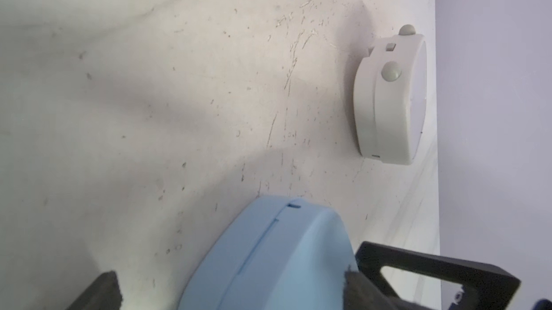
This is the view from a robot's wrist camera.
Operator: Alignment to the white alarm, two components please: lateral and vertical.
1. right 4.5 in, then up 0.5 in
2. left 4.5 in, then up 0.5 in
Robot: 1.
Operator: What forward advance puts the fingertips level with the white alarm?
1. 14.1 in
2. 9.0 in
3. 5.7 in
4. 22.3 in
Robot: 3.
